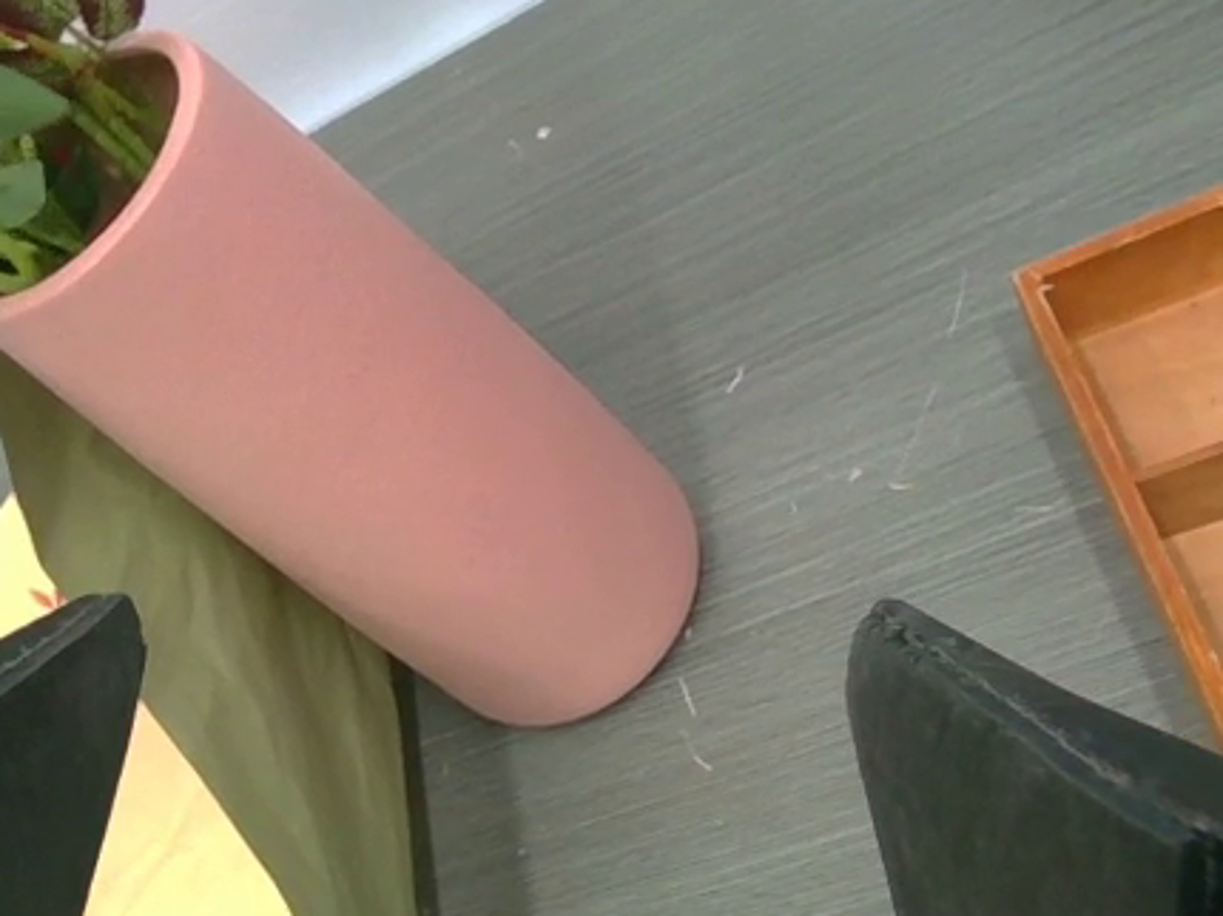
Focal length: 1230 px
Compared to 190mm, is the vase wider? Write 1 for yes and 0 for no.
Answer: 0
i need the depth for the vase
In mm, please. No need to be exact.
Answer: 303mm
